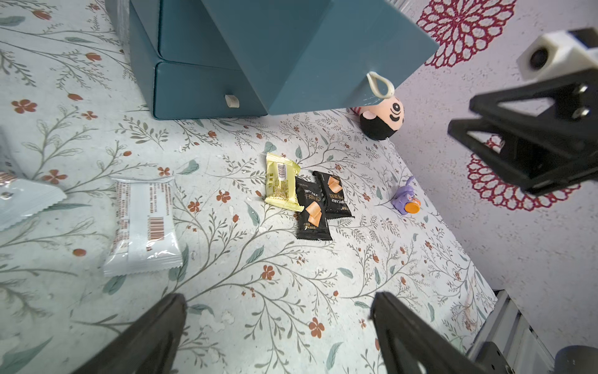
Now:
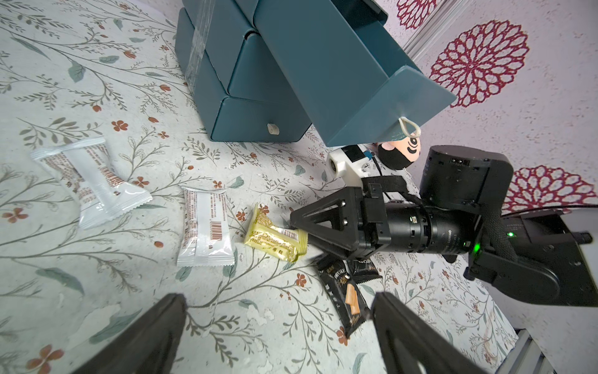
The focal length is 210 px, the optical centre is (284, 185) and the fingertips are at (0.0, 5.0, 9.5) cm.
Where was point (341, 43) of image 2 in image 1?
out of view
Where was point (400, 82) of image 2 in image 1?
[357, 16]
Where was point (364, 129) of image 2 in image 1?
[320, 88]
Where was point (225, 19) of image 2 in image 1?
out of view
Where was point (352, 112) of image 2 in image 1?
[291, 61]
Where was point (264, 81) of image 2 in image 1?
[205, 38]
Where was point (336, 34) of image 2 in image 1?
out of view
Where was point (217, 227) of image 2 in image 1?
[158, 223]
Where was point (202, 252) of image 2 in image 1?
[137, 256]
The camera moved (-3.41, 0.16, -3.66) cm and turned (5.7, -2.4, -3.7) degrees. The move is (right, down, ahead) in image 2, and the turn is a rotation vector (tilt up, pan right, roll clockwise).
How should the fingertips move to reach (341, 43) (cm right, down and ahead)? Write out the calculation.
In image 1: out of view, so can't triangulate
Estimated depth ~ 14.1 cm
Right of the camera ~ 3.9 cm
Down from the camera ~ -9.0 cm
From the fingertips = (right, down, depth) - fingertips = (3.9, -9.0, 14.1) - (0.0, 5.0, 9.5) = (3.9, -14.0, 4.6) cm
Is that point where the fingertips would close? no
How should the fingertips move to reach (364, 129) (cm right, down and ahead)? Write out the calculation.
In image 1: (320, 88)
Lens distortion: small
Without the rotation = (320, 88) rotated by (-5.7, 2.4, 3.7) degrees = (333, 114)
Shift in x = 333 - 364 = -31 px
Pixels from centre = 333 - 284 = 49 px
Depth = (focal length * move right - pixels from centre * move ahead) / shift = (210 * (-3.41) - 49 * (-3.66)) / (-31) = (-716.1 - (-179.34)) / (-31) = -536.76 / (-31) = 17.3 cm
Right of the camera ~ 6.6 cm
Down from the camera ~ -4.4 cm
From the fingertips = (right, down, depth) - fingertips = (6.6, -4.4, 17.3) - (0.0, 5.0, 9.5) = (6.6, -9.4, 7.8) cm
Is that point where the fingertips would close? no
